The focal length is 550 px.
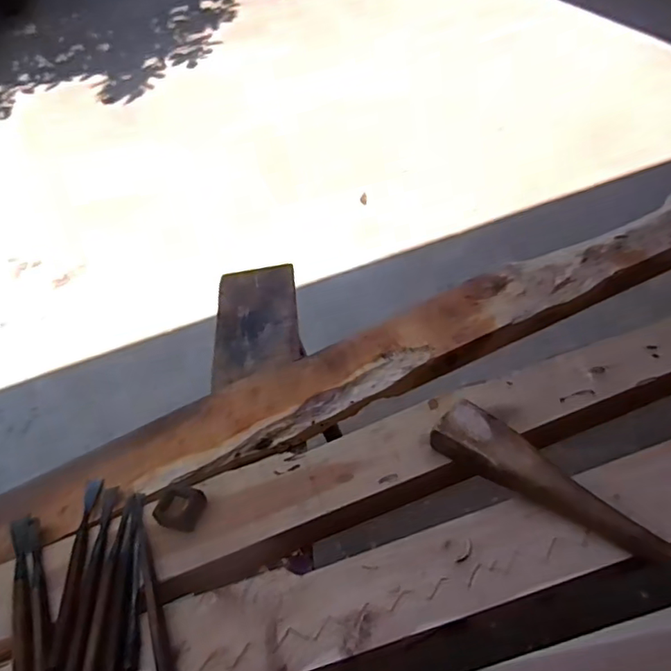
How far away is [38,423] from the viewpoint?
167.2cm

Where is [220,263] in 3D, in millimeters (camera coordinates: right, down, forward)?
(-483, -291, 2357)

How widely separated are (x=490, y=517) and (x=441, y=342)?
0.950 ft

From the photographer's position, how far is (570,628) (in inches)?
40.47

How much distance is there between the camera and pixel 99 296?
220.3 centimetres

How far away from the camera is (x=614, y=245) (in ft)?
3.099

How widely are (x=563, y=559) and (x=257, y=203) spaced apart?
90.49 inches

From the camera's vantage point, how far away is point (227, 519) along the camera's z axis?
2.120 ft

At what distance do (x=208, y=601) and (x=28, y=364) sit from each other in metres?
1.678

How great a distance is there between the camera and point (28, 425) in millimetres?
1666

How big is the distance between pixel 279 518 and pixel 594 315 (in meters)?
1.502

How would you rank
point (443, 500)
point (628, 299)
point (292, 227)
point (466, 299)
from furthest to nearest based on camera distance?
point (292, 227)
point (628, 299)
point (443, 500)
point (466, 299)

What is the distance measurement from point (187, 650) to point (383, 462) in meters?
0.311

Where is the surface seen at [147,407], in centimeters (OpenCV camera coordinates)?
(-60.5, 23.6, 173.5)

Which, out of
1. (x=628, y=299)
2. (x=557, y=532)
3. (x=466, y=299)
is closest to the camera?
(x=557, y=532)

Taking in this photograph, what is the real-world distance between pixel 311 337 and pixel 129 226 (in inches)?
51.90

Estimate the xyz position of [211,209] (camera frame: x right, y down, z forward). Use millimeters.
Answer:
(-574, -565, 2614)

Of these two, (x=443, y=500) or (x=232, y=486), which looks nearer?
(x=232, y=486)

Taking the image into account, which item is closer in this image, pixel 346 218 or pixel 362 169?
pixel 346 218

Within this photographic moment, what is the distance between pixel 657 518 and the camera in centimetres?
59.9

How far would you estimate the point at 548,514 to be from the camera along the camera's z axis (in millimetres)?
598

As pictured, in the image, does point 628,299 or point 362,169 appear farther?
point 362,169

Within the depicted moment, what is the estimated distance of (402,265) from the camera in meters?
2.060
